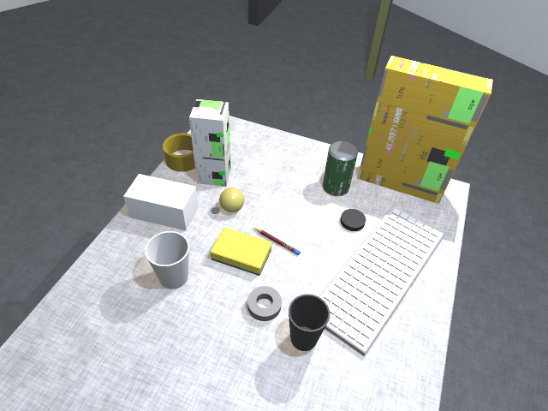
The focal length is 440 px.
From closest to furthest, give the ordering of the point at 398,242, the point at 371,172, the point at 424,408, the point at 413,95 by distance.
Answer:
the point at 424,408 → the point at 413,95 → the point at 398,242 → the point at 371,172

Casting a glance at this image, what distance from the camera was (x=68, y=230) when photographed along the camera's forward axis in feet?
6.50

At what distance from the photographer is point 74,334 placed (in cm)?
79.7

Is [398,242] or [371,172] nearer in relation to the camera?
[398,242]

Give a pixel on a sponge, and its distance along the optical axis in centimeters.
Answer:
[241,251], 90.1 centimeters

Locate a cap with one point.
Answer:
(353,220)

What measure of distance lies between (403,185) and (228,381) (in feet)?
1.99

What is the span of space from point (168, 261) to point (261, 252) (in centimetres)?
19.0

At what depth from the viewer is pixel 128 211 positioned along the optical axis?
97.0 centimetres

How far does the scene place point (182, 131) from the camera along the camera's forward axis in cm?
249.1

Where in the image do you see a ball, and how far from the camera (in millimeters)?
[231, 199], 969 millimeters

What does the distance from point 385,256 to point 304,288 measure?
0.616 ft

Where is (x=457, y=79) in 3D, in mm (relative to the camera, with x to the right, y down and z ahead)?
(358, -246, 858)

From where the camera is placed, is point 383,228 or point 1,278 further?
point 1,278

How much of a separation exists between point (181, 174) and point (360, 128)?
1708mm

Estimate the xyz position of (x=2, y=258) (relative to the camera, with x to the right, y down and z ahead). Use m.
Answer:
(-1.151, 0.224, 1.869)

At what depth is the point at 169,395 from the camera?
0.73 m

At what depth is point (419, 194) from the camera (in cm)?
106.0

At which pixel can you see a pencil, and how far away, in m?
(278, 241), 0.948 m

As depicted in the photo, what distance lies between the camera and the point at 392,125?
95.9 centimetres

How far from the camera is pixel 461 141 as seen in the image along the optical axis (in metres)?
0.92
